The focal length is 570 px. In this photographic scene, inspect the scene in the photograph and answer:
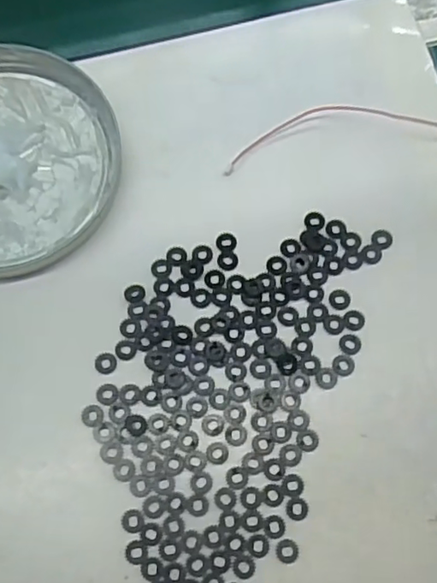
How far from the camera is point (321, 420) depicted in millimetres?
265

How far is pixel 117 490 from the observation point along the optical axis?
0.830ft

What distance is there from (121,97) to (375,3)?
15.9cm

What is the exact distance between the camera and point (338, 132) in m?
0.316

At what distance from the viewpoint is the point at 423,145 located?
31.1cm

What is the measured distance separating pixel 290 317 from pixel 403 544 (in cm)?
11.9

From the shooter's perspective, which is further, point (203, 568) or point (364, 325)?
point (364, 325)

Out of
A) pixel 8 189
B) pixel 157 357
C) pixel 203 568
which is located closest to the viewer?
pixel 203 568

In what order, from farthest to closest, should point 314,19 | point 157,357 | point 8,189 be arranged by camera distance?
1. point 314,19
2. point 8,189
3. point 157,357

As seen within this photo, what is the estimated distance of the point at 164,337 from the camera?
0.280 metres

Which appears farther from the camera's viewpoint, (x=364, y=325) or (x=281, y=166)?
(x=281, y=166)

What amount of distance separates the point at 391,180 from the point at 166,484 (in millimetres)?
193

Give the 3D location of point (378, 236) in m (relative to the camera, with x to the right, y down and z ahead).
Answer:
(0.083, -0.027, 0.301)

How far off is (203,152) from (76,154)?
0.069 m

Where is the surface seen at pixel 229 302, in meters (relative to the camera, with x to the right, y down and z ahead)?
(0.006, 0.006, 0.287)

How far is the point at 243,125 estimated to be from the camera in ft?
1.062

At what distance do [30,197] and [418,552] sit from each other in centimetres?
26.2

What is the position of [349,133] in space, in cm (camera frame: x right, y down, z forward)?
(6.9, -8.2, 31.5)

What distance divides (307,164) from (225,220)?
0.173 feet

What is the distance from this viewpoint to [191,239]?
0.986ft

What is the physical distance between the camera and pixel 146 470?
0.256 meters

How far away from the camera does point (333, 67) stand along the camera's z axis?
336 millimetres

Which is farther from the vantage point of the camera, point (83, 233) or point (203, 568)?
point (83, 233)
